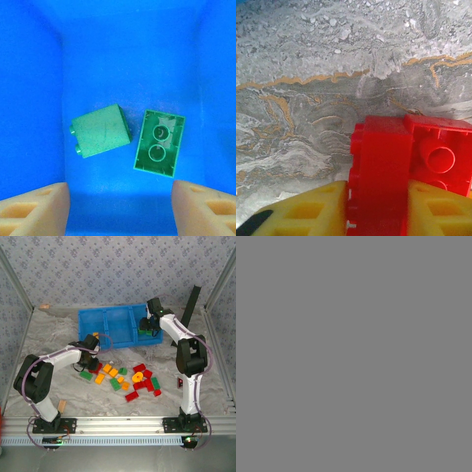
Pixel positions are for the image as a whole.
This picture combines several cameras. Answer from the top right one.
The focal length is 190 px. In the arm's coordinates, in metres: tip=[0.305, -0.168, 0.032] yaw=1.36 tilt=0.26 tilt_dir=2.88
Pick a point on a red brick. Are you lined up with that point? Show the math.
Red brick: at (381, 168)
Going straight down, the gripper lands at: (374, 190)
Gap right in the image ≈ 0.002 m
Gap up in the image ≈ 0.019 m
Image right, in the arm's axes = (cos(yaw), sin(yaw)) = (cos(1.36), sin(1.36)) = (0.209, 0.978)
Image up, in the arm's axes = (-sin(yaw), cos(yaw)) = (-0.978, 0.209)
Move = gap right · image right + gap up · image up = 0.002 · (0.209, 0.978) + 0.019 · (-0.978, 0.209) = (-0.018, 0.006) m
Goal = tip + move = (0.305, -0.168) + (-0.018, 0.006) = (0.287, -0.162) m
Length of the move = √((-0.018)² + 0.006²) = 0.019 m
Lined up (within 0.02 m)? 0.019 < 0.02, so yes
